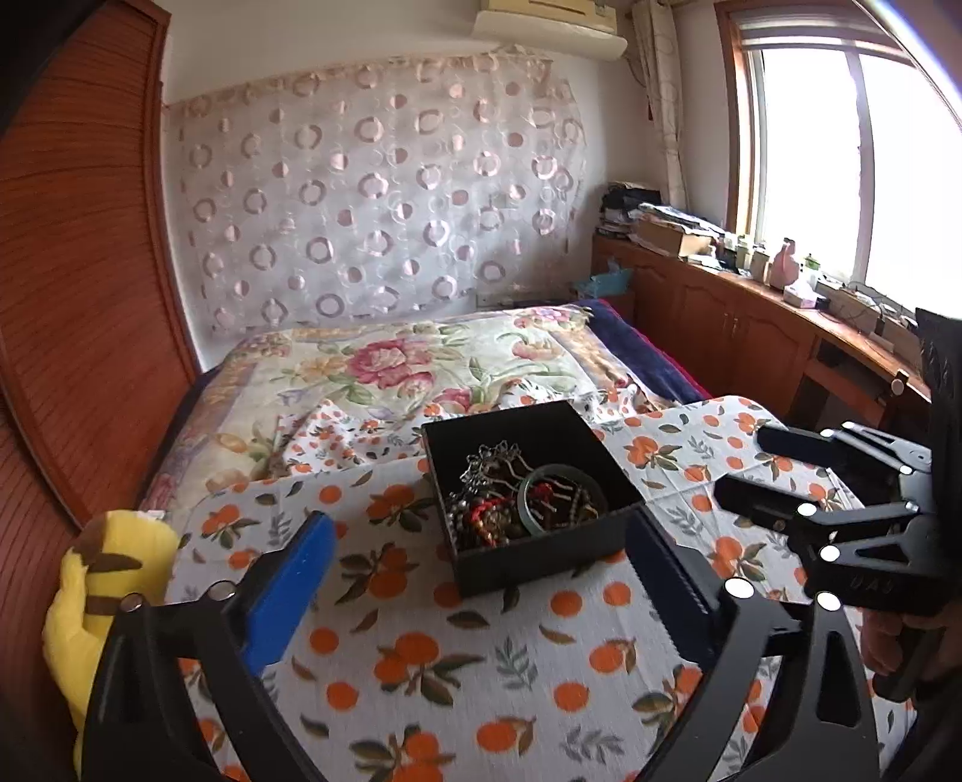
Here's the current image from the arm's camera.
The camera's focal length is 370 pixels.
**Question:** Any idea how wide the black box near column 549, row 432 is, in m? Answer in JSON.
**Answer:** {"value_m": 0.139}

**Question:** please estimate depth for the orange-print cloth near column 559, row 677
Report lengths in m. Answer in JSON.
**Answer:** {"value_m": 0.176}

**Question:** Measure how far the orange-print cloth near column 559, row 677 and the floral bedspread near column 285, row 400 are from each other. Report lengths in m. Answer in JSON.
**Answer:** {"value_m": 0.956}

